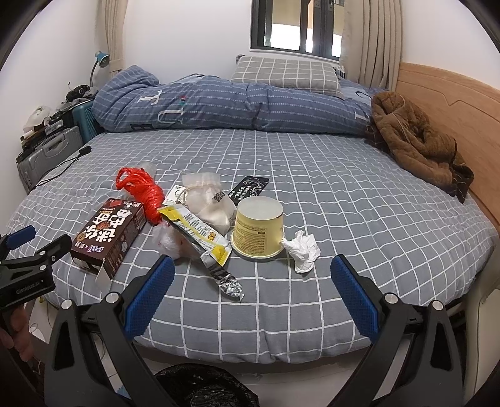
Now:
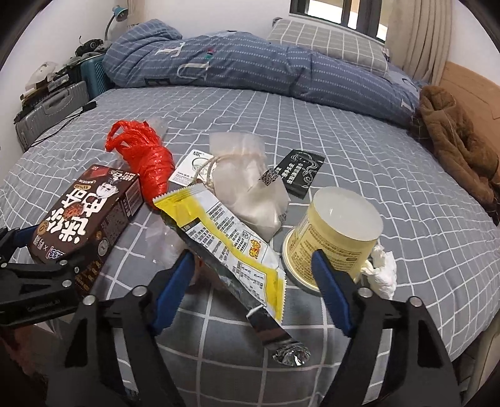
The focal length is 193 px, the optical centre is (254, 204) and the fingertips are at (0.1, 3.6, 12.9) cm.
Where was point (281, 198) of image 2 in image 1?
[229, 208]
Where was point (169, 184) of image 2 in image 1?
[163, 206]
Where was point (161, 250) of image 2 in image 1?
[160, 238]
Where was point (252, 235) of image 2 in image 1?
[210, 229]
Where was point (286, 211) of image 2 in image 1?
[233, 216]
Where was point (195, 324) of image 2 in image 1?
[180, 279]
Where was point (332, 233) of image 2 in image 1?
[245, 218]
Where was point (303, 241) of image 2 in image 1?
[236, 228]
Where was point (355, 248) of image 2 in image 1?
[260, 225]
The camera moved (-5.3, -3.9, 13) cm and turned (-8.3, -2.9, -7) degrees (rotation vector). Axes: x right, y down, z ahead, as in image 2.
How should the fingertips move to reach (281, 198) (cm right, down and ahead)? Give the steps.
Match in image 1: (229, 208)
Lens distortion: small
Corrected for the turn = (229, 208) rotated by (8.3, 2.9, 7) degrees = (240, 178)
Parallax in x = 240 − 281 = -41 px
Pixels from centre = 240 − 254 = -14 px
Depth = (focal length × move right − pixels from centre × move ahead) ÷ parallax = (193 × (-5.3) − (-14) × 13) ÷ (-41) = (-1022.9 − (-182)) ÷ (-41) = -840.9 ÷ (-41) = 20.5 cm
Right of the camera = (x − centre x) × depth ÷ focal length = (281 − 254) × 20.5 ÷ 193 = 2.9 cm
Down from the camera = (y − centre y) × depth ÷ focal length = (198 − 204) × 20.5 ÷ 193 = -0.6 cm
From the fingertips = (right, down, depth) − fingertips = (2.9, -0.6, 20.5) − (0.1, 3.6, 12.9) = (2.8, -4.2, 7.6) cm
If I closed now, would that point be between the fingertips? no
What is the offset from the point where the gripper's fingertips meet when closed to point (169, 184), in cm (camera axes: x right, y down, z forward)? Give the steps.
Match in image 1: (163, 206)
Lens distortion: small
Corrected for the turn = (163, 206) rotated by (8.3, 2.9, 7) degrees = (176, 168)
Parallax in y = 168 − 184 = -16 px
Pixels from centre = 168 − 204 = -36 px
Depth = (focal length × move down − pixels from centre × move ahead) ÷ parallax = (193 × (-3.9) − (-36) × 13) ÷ (-16) = (-752.7 − (-468)) ÷ (-16) = -284.7 ÷ (-16) = 17.8 cm
Right of the camera ≈ -8.5 cm
Down from the camera ≈ -1.9 cm
From the fingertips = (right, down, depth) − fingertips = (-8.5, -1.9, 17.8) − (0.1, 3.6, 12.9) = (-8.6, -5.5, 4.9) cm
If I closed now, would that point be between the fingertips? no
